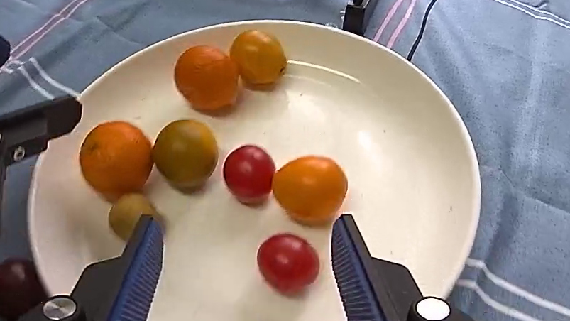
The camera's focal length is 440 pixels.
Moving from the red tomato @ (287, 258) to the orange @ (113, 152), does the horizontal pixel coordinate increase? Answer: no
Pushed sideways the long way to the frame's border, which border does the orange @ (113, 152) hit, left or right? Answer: right
